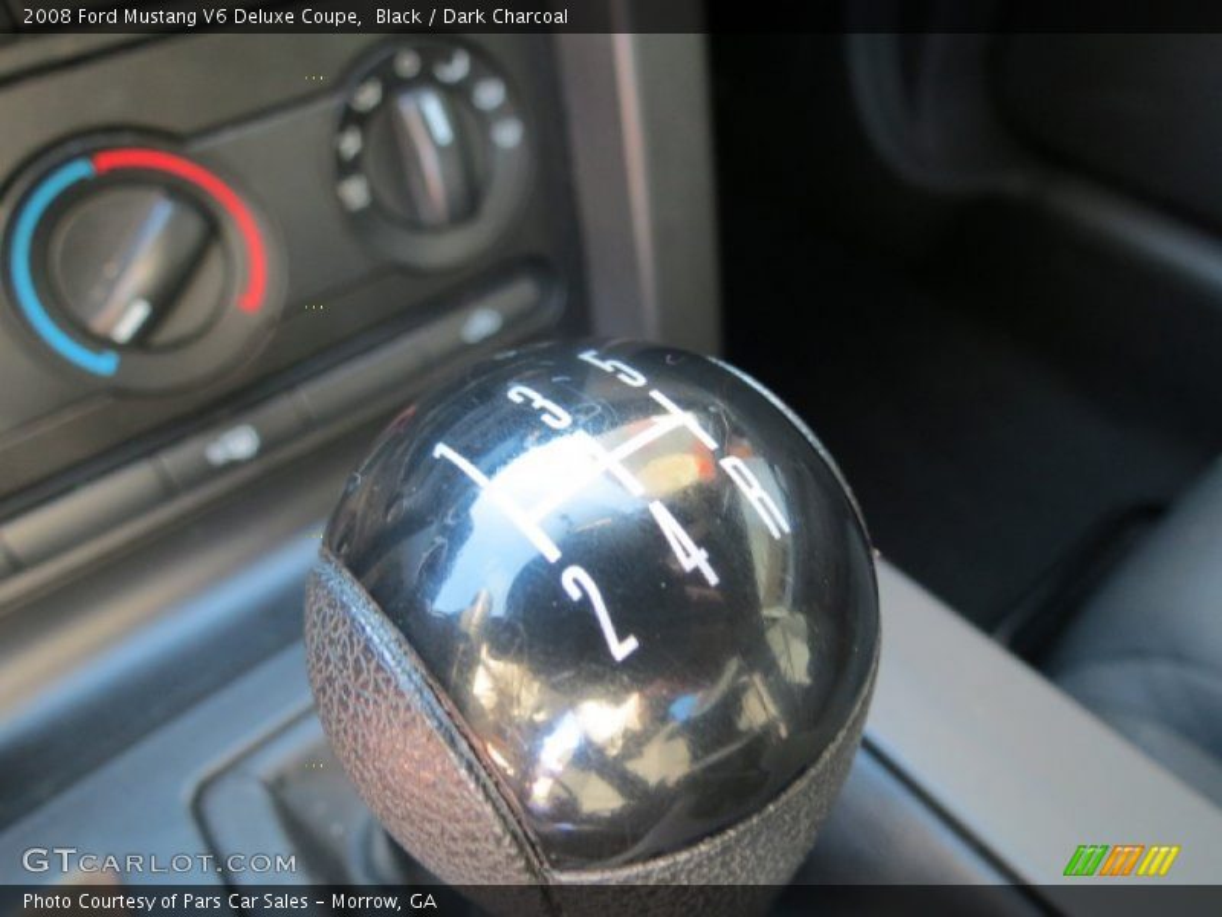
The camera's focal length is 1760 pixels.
<question>Looking at the picture, what's the actual width of the climate control knob at 429,152?
(A) 4.7 cm
(B) 9.5 cm</question>
<answer>A</answer>
